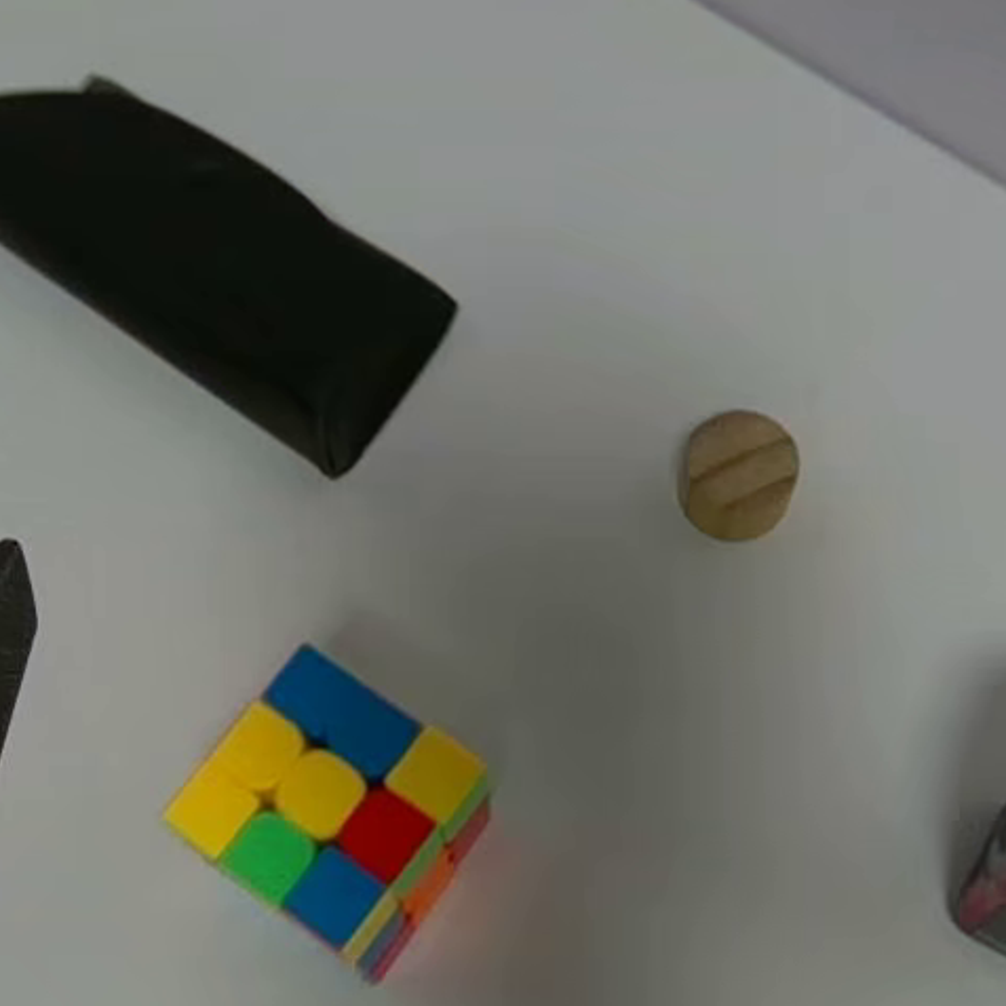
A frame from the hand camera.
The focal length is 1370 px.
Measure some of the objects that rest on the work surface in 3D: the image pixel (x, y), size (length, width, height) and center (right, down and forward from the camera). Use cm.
1. round wooden disc: [739, 471]; [3.1, 3.0, 2.0]; [6.9, -0.6, 41.1] cm

